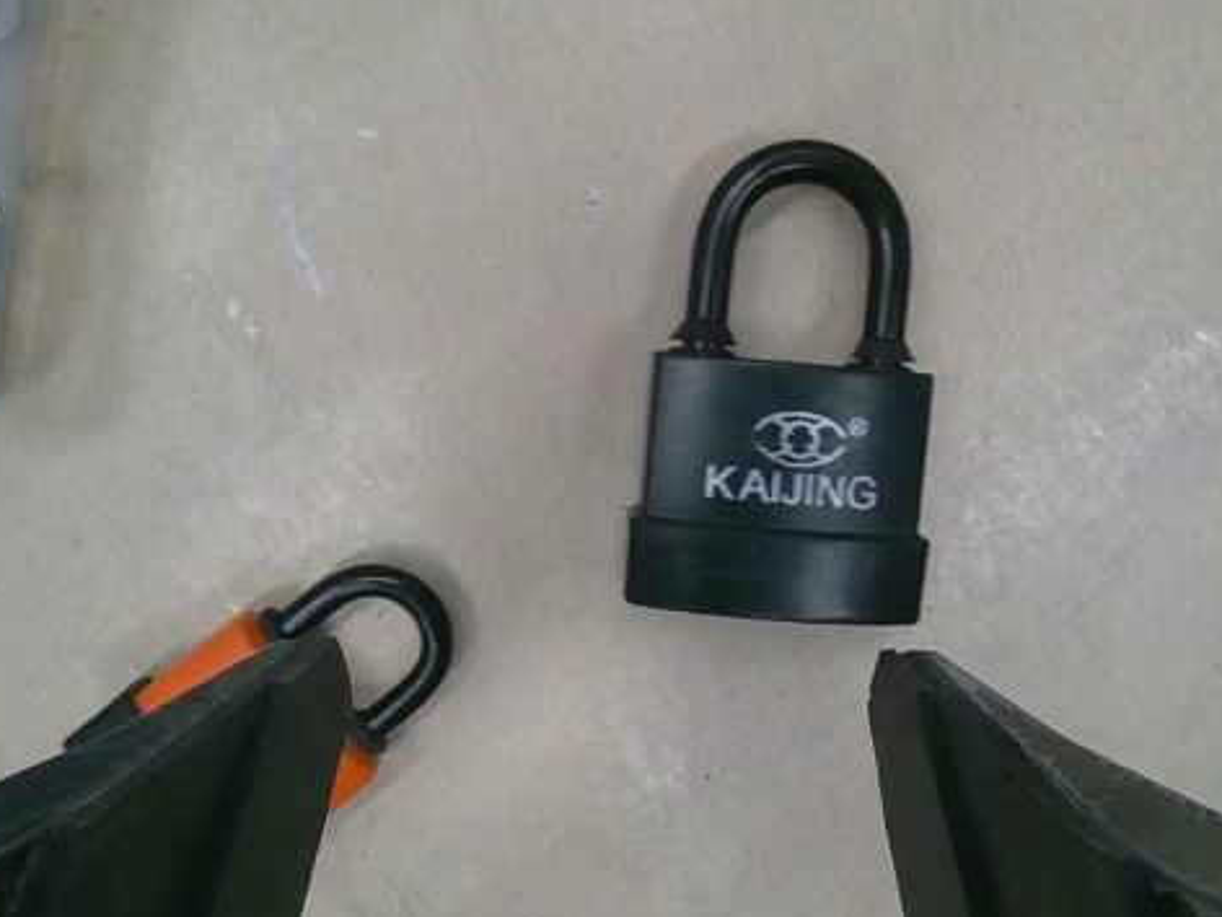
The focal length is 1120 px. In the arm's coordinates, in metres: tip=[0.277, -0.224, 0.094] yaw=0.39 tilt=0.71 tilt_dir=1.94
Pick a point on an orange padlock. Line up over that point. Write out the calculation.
Orange padlock: at (361, 581)
Spot straight below the gripper: (612, 575)
Error right in the image ≈ -0.050 m
Error up in the image ≈ -0.003 m
Image right, in the arm's axes = (cos(yaw), sin(yaw)) = (cos(0.39), sin(0.39)) = (0.925, 0.380)
Image up, in the arm's axes = (-sin(yaw), cos(yaw)) = (-0.380, 0.925)
Move = error right × image right + error up × image up = -0.050 × (0.925, 0.380) + (-0.003) × (-0.380, 0.925) = (-0.045, -0.022) m
New position = tip + move = (0.277, -0.224) + (-0.045, -0.022) = (0.232, -0.246) m
Length of the move = √((-0.045)² + (-0.022)²) = 0.050 m
Already lined up (within 0.02 m)? 0.050 ≥ 0.02, so no
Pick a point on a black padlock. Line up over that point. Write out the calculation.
Black padlock: at (788, 444)
Spot straight below the gripper: (612, 575)
Error right in the image ≈ 0.031 m
Error up in the image ≈ 0.025 m
Image right, in the arm's axes = (cos(yaw), sin(yaw)) = (cos(0.39), sin(0.39)) = (0.925, 0.380)
Image up, in the arm's axes = (-sin(yaw), cos(yaw)) = (-0.380, 0.925)
Move = error right × image right + error up × image up = 0.031 × (0.925, 0.380) + 0.025 × (-0.380, 0.925) = (0.019, 0.035) m
New position = tip + move = (0.277, -0.224) + (0.019, 0.035) = (0.296, -0.189) m
Length of the move = √(0.019² + 0.035²) = 0.040 m
Already lined up (within 0.02 m)? 0.040 ≥ 0.02, so no
